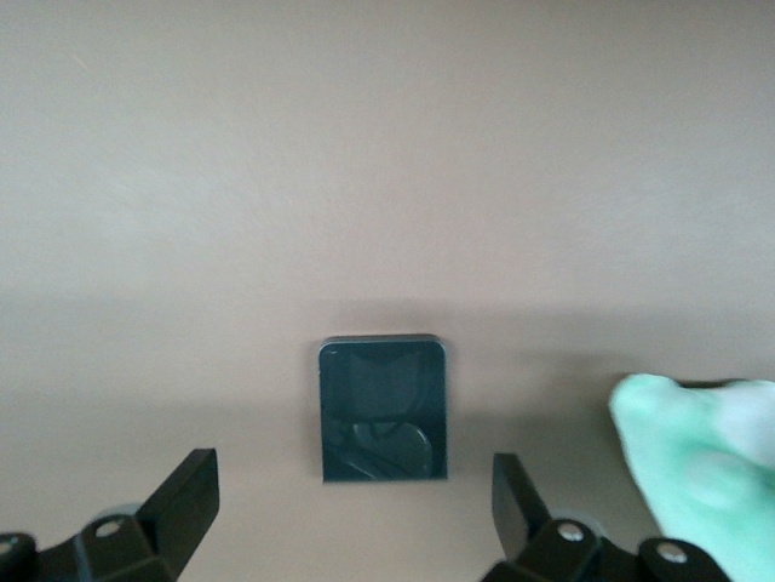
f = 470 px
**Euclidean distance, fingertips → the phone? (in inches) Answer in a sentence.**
The Euclidean distance from the gripper fingertips to the phone is 4.5 inches.

